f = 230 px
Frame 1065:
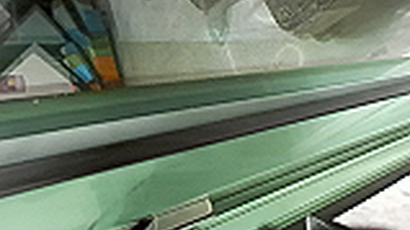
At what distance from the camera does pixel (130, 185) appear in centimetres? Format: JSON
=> {"answer_cm": 19.6}
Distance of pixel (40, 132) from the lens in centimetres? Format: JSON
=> {"answer_cm": 17.4}
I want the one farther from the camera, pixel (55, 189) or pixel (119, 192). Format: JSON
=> {"answer": "pixel (119, 192)"}
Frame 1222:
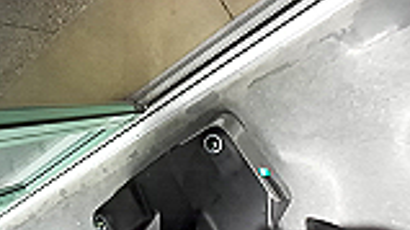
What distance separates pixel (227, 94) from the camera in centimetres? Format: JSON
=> {"answer_cm": 98.6}
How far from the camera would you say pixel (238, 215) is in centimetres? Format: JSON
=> {"answer_cm": 69.4}
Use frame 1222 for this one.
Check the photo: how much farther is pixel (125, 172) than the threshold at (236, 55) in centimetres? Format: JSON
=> {"answer_cm": 29.4}
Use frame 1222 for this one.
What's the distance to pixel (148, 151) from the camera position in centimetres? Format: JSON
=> {"answer_cm": 116.7}
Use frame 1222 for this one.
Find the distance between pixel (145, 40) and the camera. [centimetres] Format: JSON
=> {"answer_cm": 90.6}
